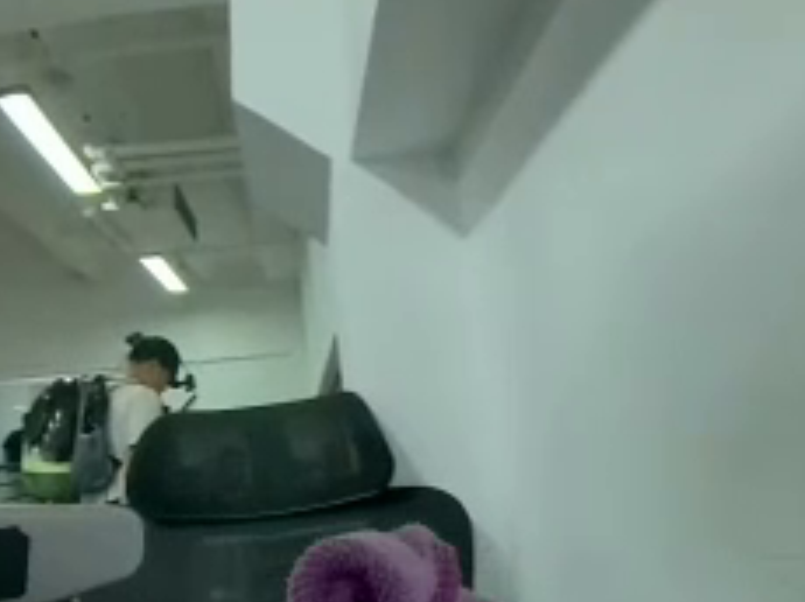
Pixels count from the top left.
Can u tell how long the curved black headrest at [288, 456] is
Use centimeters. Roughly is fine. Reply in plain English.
Based on the photo, the length of the curved black headrest at [288, 456] is estimated at 38 centimeters.
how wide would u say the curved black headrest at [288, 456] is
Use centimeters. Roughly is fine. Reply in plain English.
Edge to edge, the curved black headrest at [288, 456] spans 16 centimeters.
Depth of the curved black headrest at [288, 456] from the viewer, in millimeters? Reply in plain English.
The curved black headrest at [288, 456] lies at roughly 772 millimeters from the camera.
